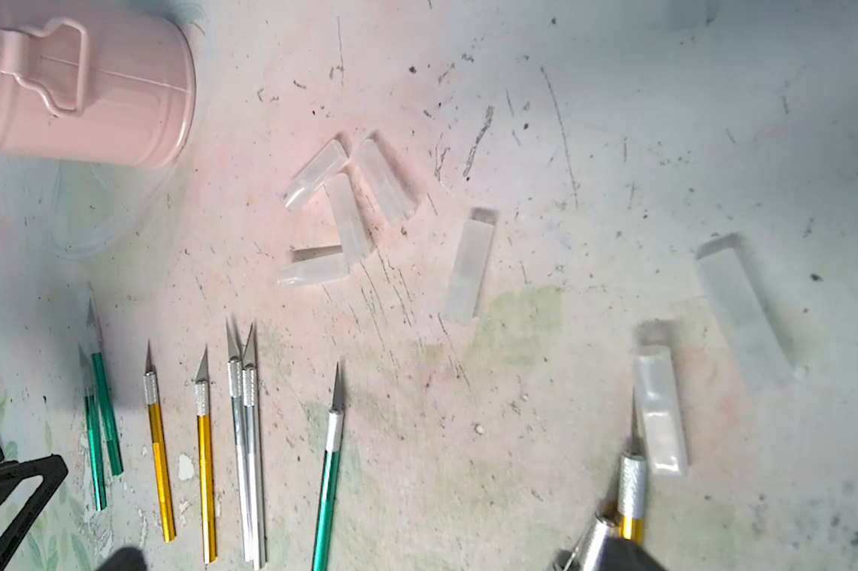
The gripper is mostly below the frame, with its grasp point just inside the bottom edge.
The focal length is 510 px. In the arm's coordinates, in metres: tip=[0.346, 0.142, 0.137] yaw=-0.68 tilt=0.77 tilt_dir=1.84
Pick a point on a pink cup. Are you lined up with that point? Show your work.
Pink cup: at (101, 89)
Where the gripper would land if it went straight down: (571, 404)
Error right in the picture ~ -0.229 m
Error up in the picture ~ 0.137 m
Picture right, in the arm's axes = (cos(yaw), sin(yaw)) = (cos(-0.68), sin(-0.68)) = (0.778, -0.629)
Picture up, in the arm's axes = (-sin(yaw), cos(yaw)) = (0.629, 0.778)
Move = error right * picture right + error up * picture up = -0.229 * (0.778, -0.629) + 0.137 * (0.629, 0.778) = (-0.092, 0.251) m
New position = tip + move = (0.346, 0.142) + (-0.092, 0.251) = (0.254, 0.393) m
Length of the move = sqrt((-0.092)**2 + 0.251**2) = 0.267 m
Lined up (within 0.02 m)? 0.267 >= 0.02, so no
